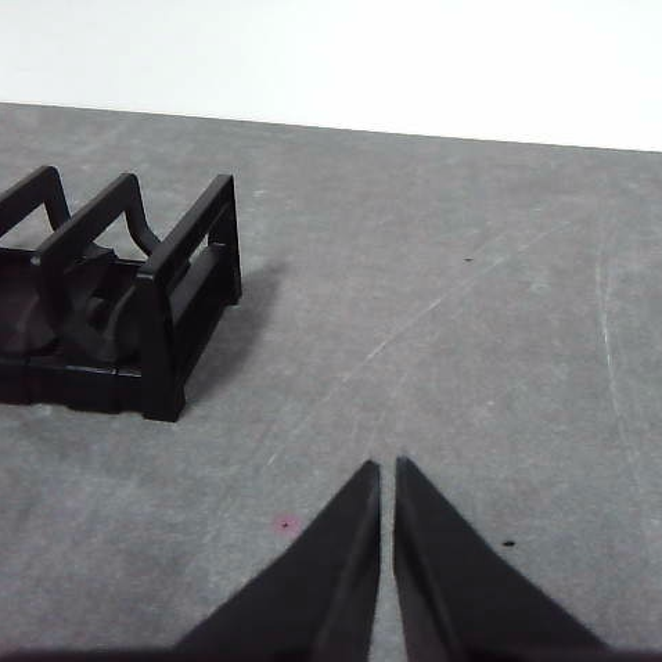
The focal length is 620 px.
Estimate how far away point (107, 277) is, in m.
0.362
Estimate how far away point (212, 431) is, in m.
0.291
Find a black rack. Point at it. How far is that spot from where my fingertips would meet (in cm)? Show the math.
Where the fingertips would meet: at (389, 480), depth ≈ 12.3 cm
Black rack: at (71, 324), depth ≈ 28.1 cm
Forward = object depth - fingertip depth = 28.1 - 12.3 = 15.8 cm
Right of the fingertips ≈ -14.2 cm
Down from the fingertips ≈ -3.2 cm
Total distance = √(forward² + right² + down²) = √(15.8² + (-14.2)² + (-3.2)²) = 21.5 cm
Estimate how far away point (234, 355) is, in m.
0.339
